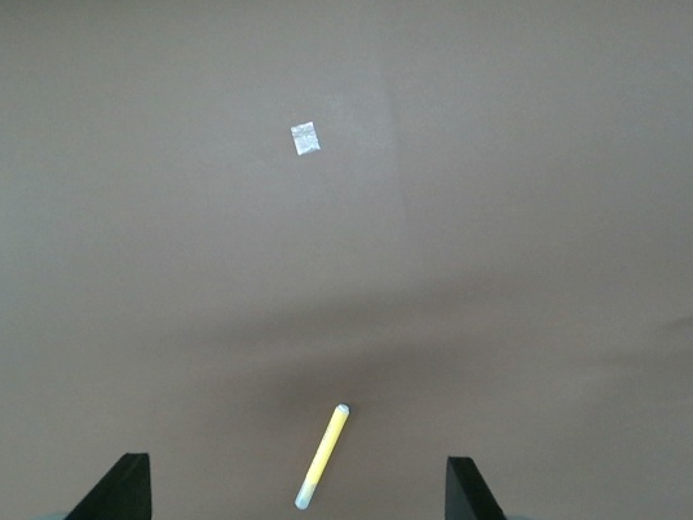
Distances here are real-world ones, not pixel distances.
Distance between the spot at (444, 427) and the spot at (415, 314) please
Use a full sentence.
From the spot at (444, 427) to the spot at (415, 314) it is 136 mm.
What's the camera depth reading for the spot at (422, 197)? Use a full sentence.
From where the picture was taken, the spot at (422, 197) is about 538 mm away.
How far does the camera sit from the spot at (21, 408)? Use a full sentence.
The z-distance from the camera to the spot at (21, 408) is 550 mm.
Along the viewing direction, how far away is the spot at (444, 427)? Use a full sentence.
Seen from the camera, the spot at (444, 427) lies at a depth of 567 mm.
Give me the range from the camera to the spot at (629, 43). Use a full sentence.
The z-distance from the camera to the spot at (629, 43) is 527 mm.
